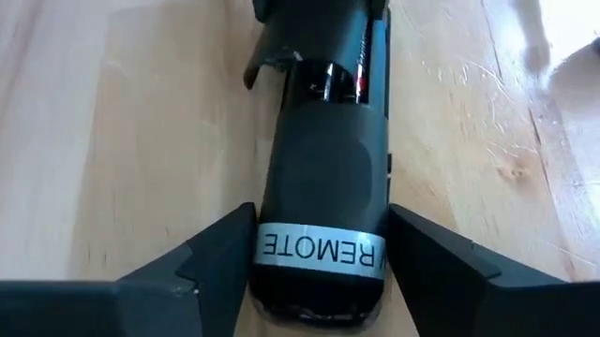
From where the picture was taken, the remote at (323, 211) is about 3.4 in away.
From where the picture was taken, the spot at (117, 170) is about 4.5 in away.
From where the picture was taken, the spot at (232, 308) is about 3.2 in away.
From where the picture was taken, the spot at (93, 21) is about 5.7 in away.
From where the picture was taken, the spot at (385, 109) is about 4.2 in away.
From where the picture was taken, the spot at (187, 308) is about 2.1 in away.
